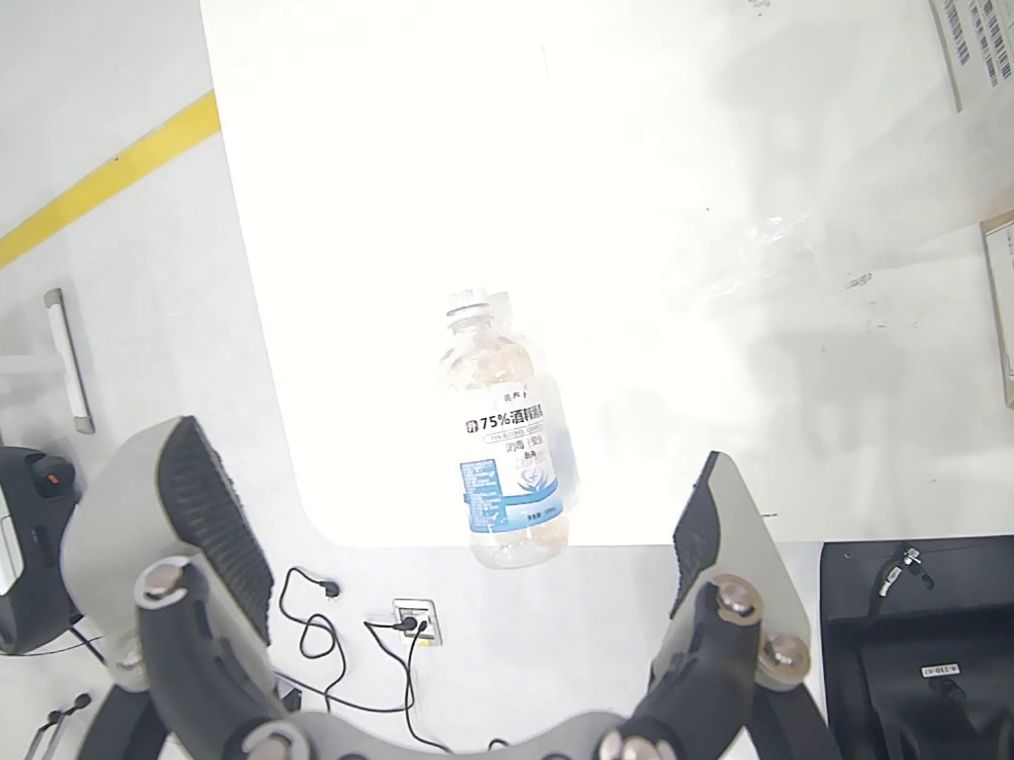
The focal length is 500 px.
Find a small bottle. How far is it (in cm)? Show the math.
Location: (509, 479)
Endpoints: (480, 289), (524, 565)
Apparent size = sqrt((524 - 480)^2 + (565 - 289)^2) = 279 px
True size ≈ 17.8 cm
Distance from the camera = focal length * true size / apparent size = 500 * 17.8 / 279 = 31.9 cm
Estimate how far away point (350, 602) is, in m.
1.234
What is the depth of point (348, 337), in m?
0.400
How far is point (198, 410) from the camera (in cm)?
137.2
